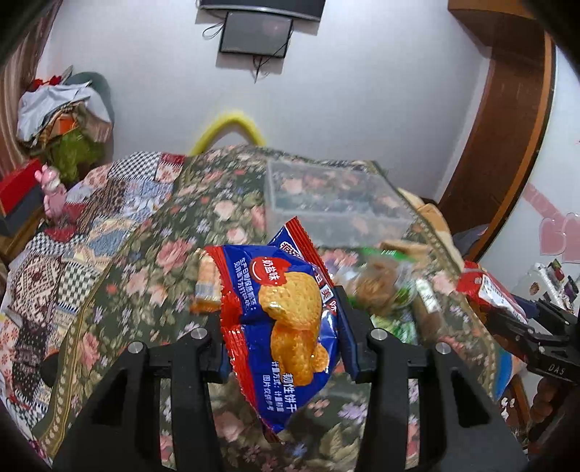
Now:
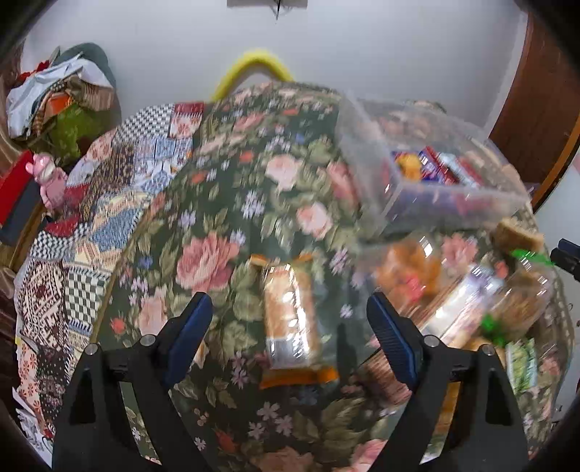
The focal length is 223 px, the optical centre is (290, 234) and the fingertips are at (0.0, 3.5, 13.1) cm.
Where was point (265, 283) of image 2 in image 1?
[201, 259]
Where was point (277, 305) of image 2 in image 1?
[205, 269]
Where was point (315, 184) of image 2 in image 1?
[241, 217]
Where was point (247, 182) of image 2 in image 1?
[202, 214]
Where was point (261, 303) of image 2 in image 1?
[198, 270]
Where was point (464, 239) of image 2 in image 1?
[345, 253]
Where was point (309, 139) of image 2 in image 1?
[245, 191]
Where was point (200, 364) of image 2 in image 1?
[160, 304]
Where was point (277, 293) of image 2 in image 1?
[206, 263]
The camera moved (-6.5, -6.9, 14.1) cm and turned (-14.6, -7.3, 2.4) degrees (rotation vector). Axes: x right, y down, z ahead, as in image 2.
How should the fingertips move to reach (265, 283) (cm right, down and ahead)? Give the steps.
Match in image 1: (201, 259)
Lens distortion: small
With the camera's turn undone = (201, 259) rotated by (14.6, 7.3, -2.4) degrees = (232, 205)
Disparity in y = 205 − 283 = -78 px
Pixels from centre = 205 − 234 = -29 px
Depth = (focal length × move down − pixels from centre × move ahead) / disparity = (223 × (-6.9) − (-29) × 14.1) / (-78) = (-1538.7 − (-408.9)) / (-78) = -1129.8 / (-78) = 14.5 cm
Right of the camera = (x − centre x) × depth / focal length = (265 − 290) × 14.5 / 223 = -1.6 cm
Down from the camera = (y − centre y) × depth / focal length = (283 − 234) × 14.5 / 223 = 3.2 cm
Offset = (right, down, depth) − fingertips = (-1.6, 3.2, 14.5) − (0.0, 3.5, 13.1) = (-1.6, -0.3, 1.4) cm
Is that point where the fingertips would close? maybe
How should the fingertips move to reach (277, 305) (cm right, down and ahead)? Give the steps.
Match in image 1: (205, 269)
Lens distortion: small
With the camera's turn undone = (205, 269) rotated by (14.6, 7.3, -2.4) degrees = (237, 214)
Disparity in y = 214 − 305 = -91 px
Pixels from centre = 214 − 234 = -20 px
Depth = (focal length × move down − pixels from centre × move ahead) / disparity = (223 × (-6.9) − (-20) × 14.1) / (-91) = (-1538.7 − (-282)) / (-91) = -1256.7 / (-91) = 13.8 cm
Right of the camera = (x − centre x) × depth / focal length = (277 − 290) × 13.8 / 223 = -0.8 cm
Down from the camera = (y − centre y) × depth / focal length = (305 − 234) × 13.8 / 223 = 4.4 cm
Offset = (right, down, depth) − fingertips = (-0.8, 4.4, 13.8) − (0.0, 3.5, 13.1) = (-0.8, 0.9, 0.7) cm
Is that point where the fingertips would close? maybe
